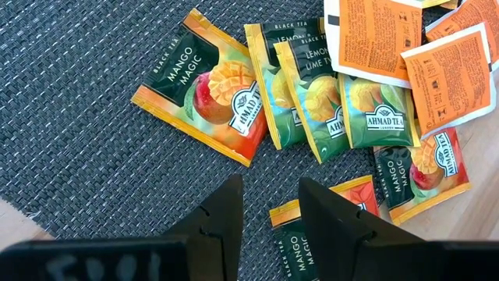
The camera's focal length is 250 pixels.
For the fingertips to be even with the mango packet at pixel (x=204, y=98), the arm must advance 4.9 cm.
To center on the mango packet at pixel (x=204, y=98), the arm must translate left.
